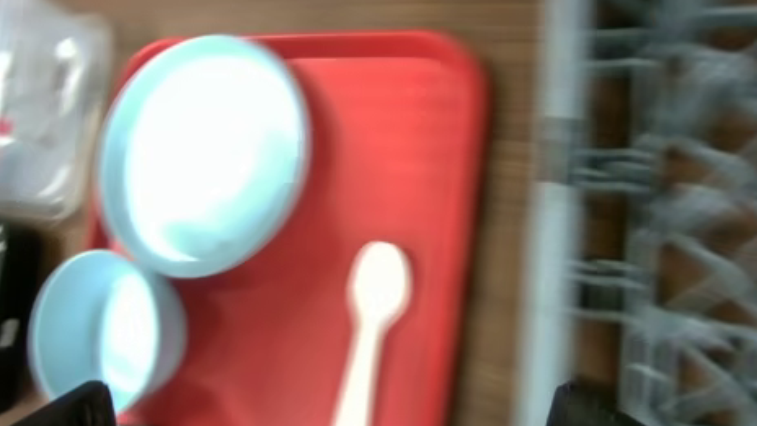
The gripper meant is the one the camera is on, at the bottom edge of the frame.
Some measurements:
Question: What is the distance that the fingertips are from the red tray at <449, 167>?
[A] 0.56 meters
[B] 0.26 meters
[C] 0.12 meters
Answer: [B] 0.26 meters

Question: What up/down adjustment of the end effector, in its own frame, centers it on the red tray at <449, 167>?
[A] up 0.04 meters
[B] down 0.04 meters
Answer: [B] down 0.04 meters

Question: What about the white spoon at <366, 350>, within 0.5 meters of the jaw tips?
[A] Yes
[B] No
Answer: [A] Yes

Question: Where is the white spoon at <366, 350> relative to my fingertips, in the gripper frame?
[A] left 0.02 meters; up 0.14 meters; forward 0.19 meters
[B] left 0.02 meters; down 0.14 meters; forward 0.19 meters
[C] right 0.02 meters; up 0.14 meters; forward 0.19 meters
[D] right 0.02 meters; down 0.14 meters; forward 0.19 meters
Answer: [D] right 0.02 meters; down 0.14 meters; forward 0.19 meters

